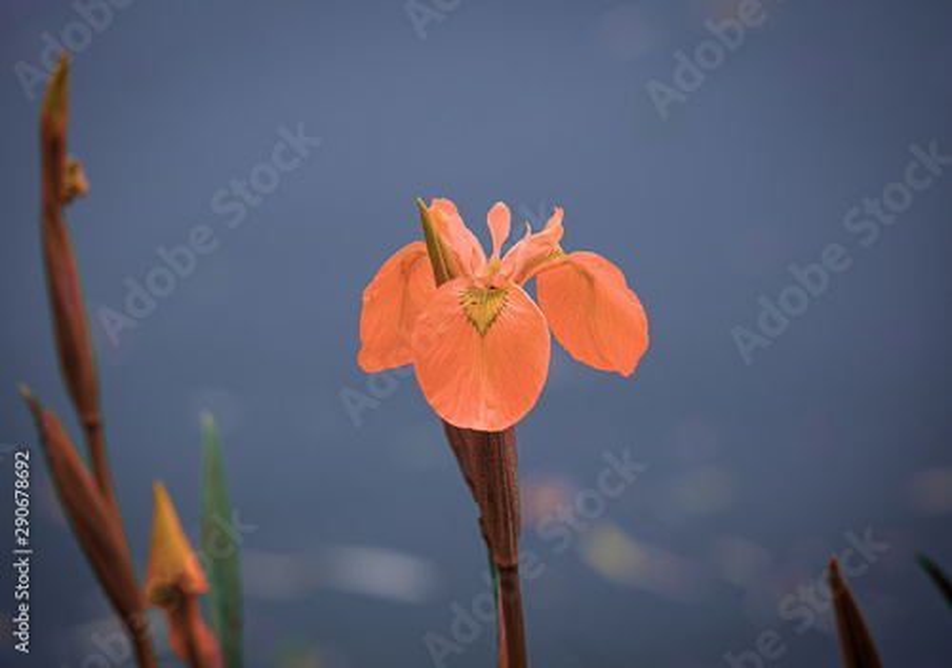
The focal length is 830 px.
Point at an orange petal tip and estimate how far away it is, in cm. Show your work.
Position in the image: (170, 554)
Edges: (160, 482), (174, 596)
Size in the image = sqrt((174 - 160)**2 + (596 - 482)**2) = 115 px
Physical size ~ 3.3 cm
Distance from the camera = focal length * physical size / size in the image = 830 * 3.3 / 115 = 23.8 cm
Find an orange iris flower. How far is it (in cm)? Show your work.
Position in the image: (495, 314)
Edges: (362, 318), (644, 314)
Size in the image = sqrt((644 - 362)**2 + (318 - 314)**2) = 282 px
Physical size ~ 8.2 cm
Distance from the camera = focal length * physical size / size in the image = 830 * 8.2 / 282 = 24.1 cm
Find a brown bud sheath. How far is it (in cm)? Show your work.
Position in the image: (67, 269)
Edges: (63, 52), (109, 501)
Size in the image = sqrt((109 - 63)**2 + (501 - 52)**2) = 451 px
Physical size ~ 12.1 cm
Distance from the camera = focal length * physical size / size in the image = 830 * 12.1 / 451 = 22.3 cm
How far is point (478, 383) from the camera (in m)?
0.221
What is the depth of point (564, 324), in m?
0.266
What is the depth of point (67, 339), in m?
0.225
